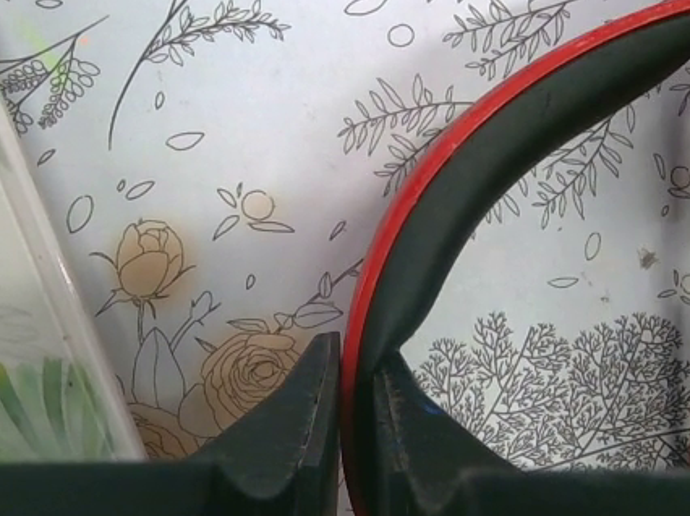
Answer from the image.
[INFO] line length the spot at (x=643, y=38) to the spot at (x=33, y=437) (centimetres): 16
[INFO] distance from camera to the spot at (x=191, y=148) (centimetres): 16
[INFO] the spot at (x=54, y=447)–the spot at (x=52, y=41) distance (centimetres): 10
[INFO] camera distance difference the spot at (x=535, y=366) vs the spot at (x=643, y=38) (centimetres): 5
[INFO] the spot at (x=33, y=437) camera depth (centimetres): 15
